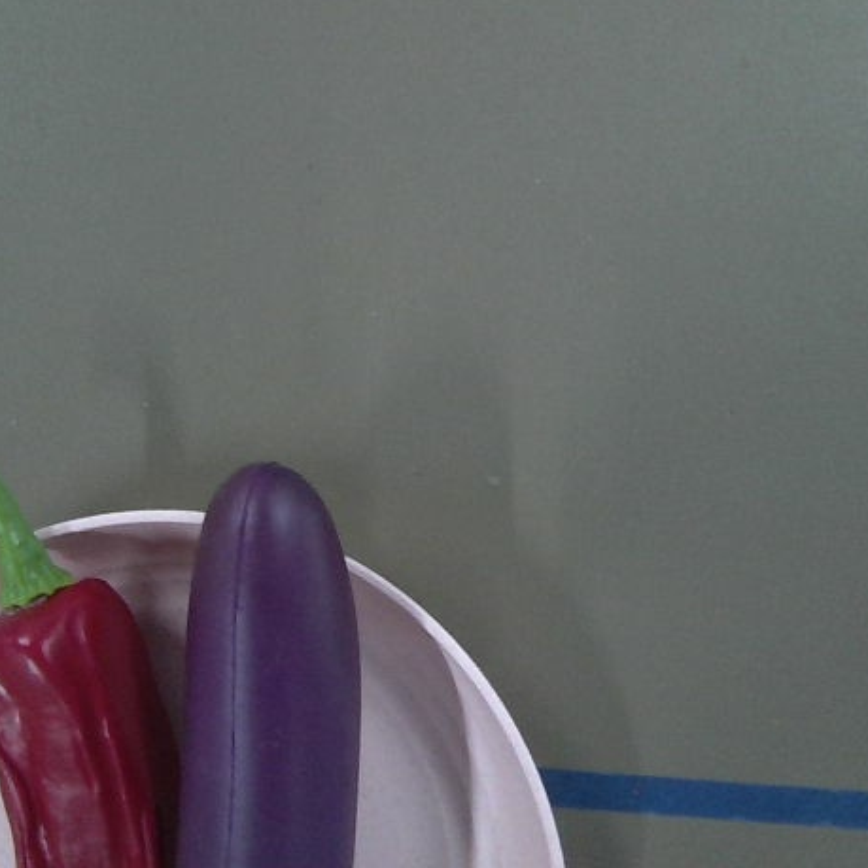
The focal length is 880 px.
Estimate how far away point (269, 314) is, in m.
0.25
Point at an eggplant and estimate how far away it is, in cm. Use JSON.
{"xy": [271, 746], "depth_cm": 18.3}
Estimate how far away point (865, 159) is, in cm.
24.6
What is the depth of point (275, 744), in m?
0.18
